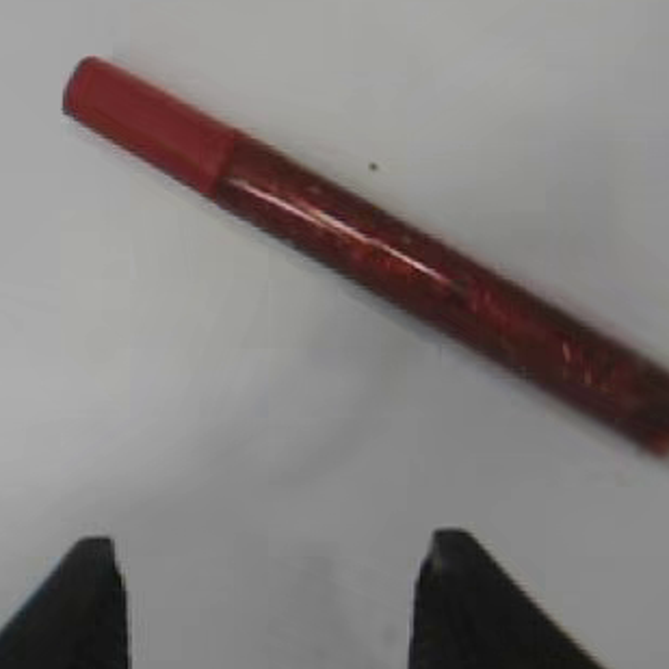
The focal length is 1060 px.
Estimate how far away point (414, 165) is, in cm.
20.0
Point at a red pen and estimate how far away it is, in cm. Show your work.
Location: (388, 263)
Endpoints: (370, 294), (409, 226)
Apparent span = √((409 − 370)² + (294 − 226)²) = 78 px
True span ≈ 1.4 cm
Depth = focal length × true span ÷ apparent span = 1060 × 1.4 ÷ 78 = 19.0 cm
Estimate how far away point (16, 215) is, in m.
0.21
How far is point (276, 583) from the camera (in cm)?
20.6
